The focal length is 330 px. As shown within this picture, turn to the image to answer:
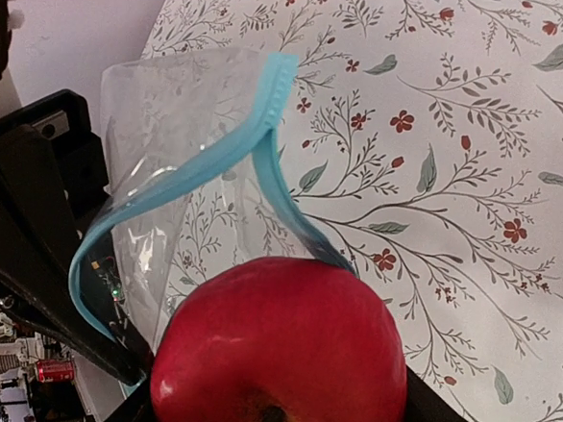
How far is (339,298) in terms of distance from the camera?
7.1 centimetres

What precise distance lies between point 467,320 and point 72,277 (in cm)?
19.9

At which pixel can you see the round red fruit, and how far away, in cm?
[276, 355], 6.4 cm

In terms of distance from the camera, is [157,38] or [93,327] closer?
[93,327]

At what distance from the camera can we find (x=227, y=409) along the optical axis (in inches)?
2.55

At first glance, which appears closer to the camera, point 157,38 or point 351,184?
point 351,184

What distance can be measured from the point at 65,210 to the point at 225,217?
24.5cm

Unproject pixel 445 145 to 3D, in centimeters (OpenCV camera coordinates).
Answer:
(10.5, -4.2, 19.0)

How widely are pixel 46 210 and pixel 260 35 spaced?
12.44 inches

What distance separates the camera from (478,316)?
165 millimetres

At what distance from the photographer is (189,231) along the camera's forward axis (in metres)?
0.36

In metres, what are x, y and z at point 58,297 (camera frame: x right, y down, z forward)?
(-0.056, 0.022, 0.067)

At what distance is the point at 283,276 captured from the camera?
0.08m

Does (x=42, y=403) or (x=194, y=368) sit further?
(x=42, y=403)

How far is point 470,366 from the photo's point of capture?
0.532 feet

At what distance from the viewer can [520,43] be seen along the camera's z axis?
15.5cm

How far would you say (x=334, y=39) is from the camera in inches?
10.09

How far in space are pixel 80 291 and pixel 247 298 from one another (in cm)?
4.2
